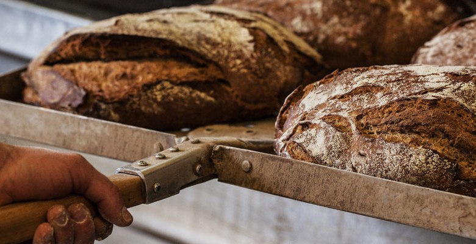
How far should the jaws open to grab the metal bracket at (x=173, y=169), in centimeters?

4 centimeters

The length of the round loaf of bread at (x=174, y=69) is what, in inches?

13 inches

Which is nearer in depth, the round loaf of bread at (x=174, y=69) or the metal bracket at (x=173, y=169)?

The metal bracket

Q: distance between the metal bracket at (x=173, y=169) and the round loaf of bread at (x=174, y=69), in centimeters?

24 centimeters

